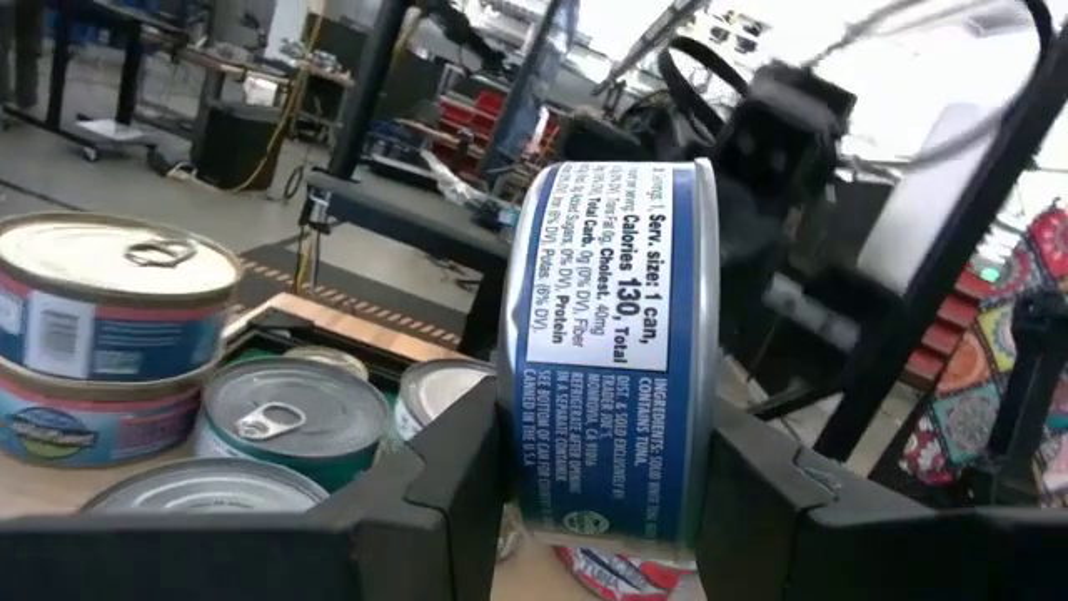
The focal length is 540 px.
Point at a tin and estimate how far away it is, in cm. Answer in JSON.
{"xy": [609, 341], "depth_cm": 8.2}
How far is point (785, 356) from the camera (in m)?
0.269
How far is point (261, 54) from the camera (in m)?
4.335
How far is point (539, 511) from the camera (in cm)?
9.1
